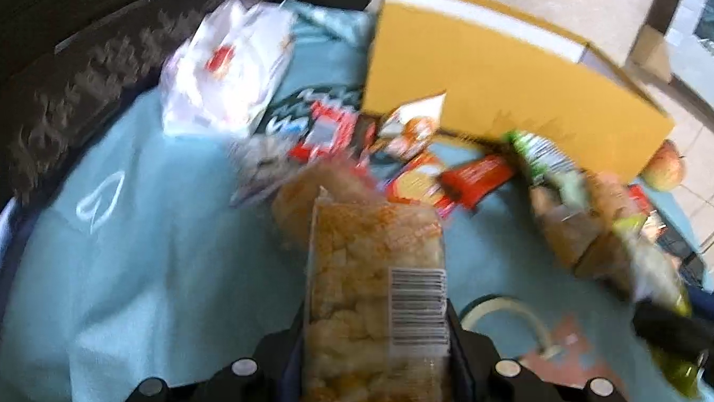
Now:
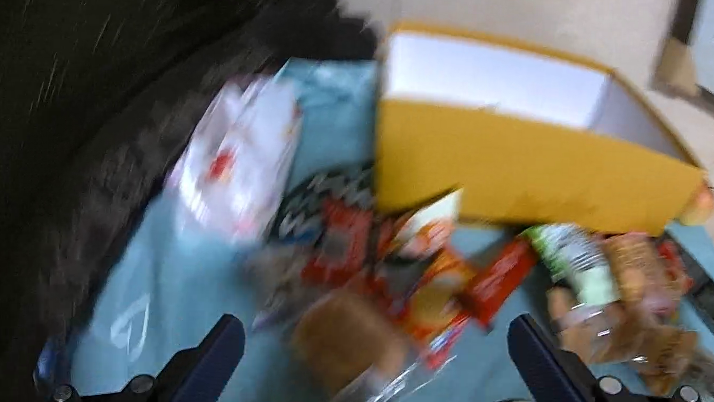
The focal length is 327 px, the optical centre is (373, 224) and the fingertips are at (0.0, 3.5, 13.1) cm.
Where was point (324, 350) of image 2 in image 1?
[309, 209]
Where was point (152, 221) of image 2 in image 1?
[141, 109]
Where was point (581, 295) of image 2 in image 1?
[562, 192]
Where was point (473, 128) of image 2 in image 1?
[463, 38]
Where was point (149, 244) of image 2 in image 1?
[133, 129]
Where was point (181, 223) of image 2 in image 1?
[167, 116]
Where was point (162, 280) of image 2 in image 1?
[140, 162]
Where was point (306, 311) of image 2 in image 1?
[291, 176]
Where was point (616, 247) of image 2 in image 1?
[591, 176]
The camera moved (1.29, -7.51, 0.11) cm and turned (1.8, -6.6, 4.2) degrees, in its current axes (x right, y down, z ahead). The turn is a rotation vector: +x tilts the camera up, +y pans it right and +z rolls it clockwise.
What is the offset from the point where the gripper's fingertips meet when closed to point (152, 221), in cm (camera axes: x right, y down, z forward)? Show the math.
Same point in image 1: (141, 109)
Lens distortion: too large to triangulate
Estimated depth ≈ 24.0 cm
Right of the camera ≈ -19.4 cm
Down from the camera ≈ -0.2 cm
From the fingertips = (right, down, depth) - fingertips = (-19.4, -0.2, 24.0) - (0.0, 3.5, 13.1) = (-19.4, -3.7, 10.9) cm
Between the fingers? no
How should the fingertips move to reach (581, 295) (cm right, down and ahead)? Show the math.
Same point in image 1: (562, 192)
Lens distortion: too large to triangulate
Estimated depth ≈ 18.2 cm
Right of the camera ≈ 13.8 cm
Down from the camera ≈ 4.7 cm
From the fingertips = (right, down, depth) - fingertips = (13.8, 4.7, 18.2) - (0.0, 3.5, 13.1) = (13.8, 1.2, 5.1) cm
Between the fingers? no
